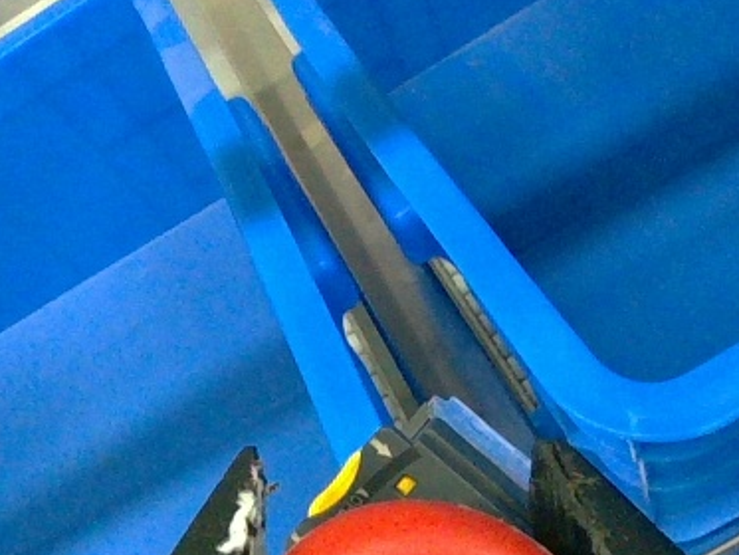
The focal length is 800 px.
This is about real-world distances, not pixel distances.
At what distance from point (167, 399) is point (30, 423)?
91 mm

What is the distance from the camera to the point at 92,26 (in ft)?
1.25

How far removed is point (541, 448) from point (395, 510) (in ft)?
0.08

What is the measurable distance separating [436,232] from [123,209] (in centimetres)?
28.9

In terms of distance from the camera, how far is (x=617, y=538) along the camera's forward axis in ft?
0.26

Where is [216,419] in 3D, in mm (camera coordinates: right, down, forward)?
(-81, 76, 421)

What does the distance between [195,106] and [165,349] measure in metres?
0.19

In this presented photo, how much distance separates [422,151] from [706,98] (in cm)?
24.5

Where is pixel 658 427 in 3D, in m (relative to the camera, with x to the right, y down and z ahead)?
(0.065, 0.034, 0.181)

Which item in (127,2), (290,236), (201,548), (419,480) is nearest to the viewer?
(201,548)

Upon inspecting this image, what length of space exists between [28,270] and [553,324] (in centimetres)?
36.8

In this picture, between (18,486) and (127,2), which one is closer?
(127,2)

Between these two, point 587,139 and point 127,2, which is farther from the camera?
point 587,139

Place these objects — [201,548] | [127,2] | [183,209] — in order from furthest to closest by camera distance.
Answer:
[183,209], [127,2], [201,548]

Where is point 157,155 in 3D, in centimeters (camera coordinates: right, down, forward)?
(-12.0, -6.9, 44.8)

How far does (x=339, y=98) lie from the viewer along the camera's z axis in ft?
0.92

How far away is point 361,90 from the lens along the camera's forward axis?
10.93 inches

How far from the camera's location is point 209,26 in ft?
2.04

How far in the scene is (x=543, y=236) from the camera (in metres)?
0.41

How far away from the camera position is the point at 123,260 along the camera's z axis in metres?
0.49

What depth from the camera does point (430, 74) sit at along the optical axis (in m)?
0.49

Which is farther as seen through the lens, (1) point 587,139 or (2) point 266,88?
(2) point 266,88

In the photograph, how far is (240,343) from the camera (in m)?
0.44
